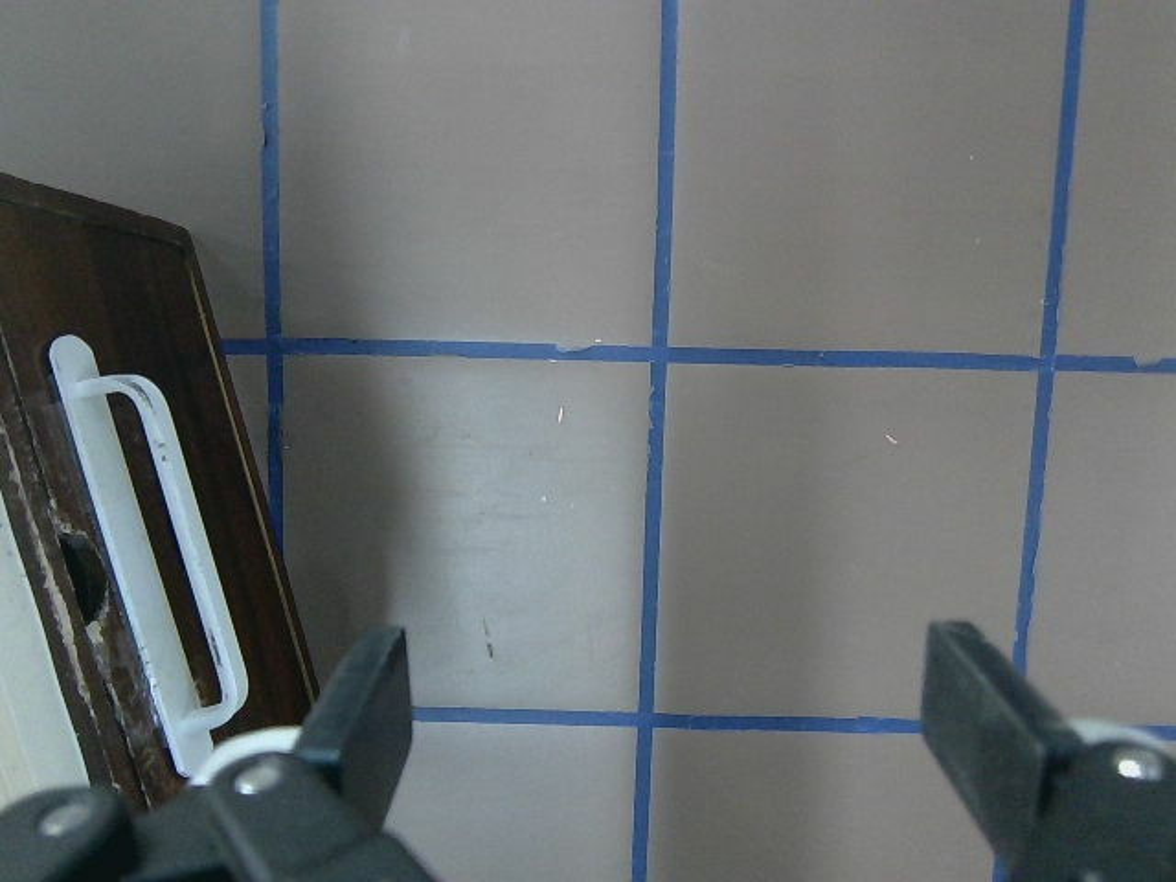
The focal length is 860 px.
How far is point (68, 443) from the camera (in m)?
0.358
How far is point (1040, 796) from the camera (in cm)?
10.7
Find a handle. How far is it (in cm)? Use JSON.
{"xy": [186, 721], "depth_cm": 37.9}
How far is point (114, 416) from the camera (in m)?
0.397
